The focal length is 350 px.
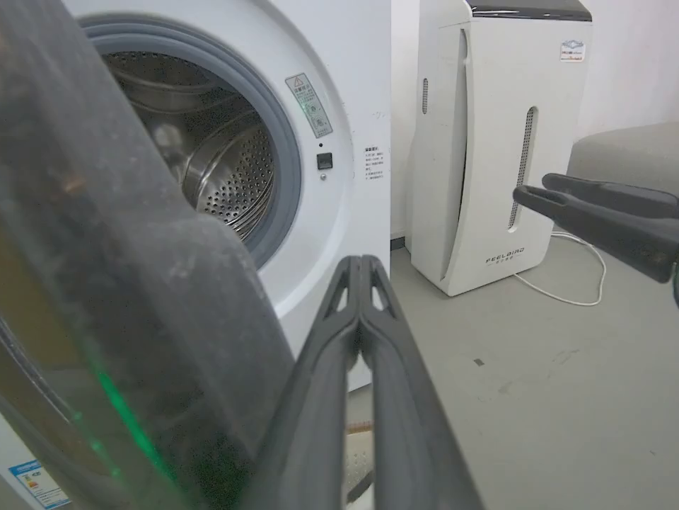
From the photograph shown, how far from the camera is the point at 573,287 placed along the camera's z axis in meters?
0.944

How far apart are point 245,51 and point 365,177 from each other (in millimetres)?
212

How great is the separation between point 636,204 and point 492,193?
652 millimetres

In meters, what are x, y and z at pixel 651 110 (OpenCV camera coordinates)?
(1.244, -0.576, 1.225)

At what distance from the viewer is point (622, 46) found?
1.052m

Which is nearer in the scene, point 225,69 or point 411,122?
point 225,69

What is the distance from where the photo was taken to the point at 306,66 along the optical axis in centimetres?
41.3

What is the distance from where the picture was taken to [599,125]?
117.7 centimetres

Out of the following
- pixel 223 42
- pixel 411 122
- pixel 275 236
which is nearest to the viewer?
pixel 223 42

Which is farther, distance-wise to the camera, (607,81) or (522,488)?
(607,81)

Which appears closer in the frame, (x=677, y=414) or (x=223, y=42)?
(x=223, y=42)

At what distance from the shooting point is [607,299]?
894mm

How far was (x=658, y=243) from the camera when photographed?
5.31 inches

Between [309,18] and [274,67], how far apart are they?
0.066 m

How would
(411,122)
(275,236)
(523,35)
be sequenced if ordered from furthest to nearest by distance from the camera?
(411,122) → (523,35) → (275,236)

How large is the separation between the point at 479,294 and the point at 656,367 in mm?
426

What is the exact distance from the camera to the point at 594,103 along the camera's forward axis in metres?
1.126

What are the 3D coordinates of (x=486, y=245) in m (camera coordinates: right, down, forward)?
(0.384, -0.024, 0.880)

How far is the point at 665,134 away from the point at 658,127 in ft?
0.349

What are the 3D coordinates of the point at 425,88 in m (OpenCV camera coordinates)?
(0.211, -0.413, 0.827)

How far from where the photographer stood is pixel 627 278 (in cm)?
97.0

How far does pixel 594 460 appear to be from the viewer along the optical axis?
1.783 feet

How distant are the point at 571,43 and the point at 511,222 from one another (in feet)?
1.385
